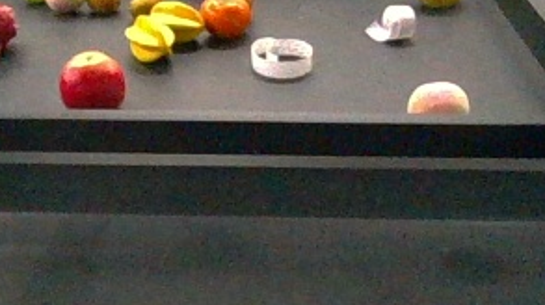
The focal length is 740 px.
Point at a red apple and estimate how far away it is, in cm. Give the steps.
Position in the image: (92, 77)
Edges: (60, 79), (125, 79)
Span in pixels = 125 − 60 = 65 px
Physical span ≈ 9.1 cm
Depth = focal length × physical span ÷ span in pixels = 740 × 9.1 ÷ 65 = 103.6 cm
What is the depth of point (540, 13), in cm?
118.8
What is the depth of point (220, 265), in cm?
77.8
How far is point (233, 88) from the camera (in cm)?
112.0
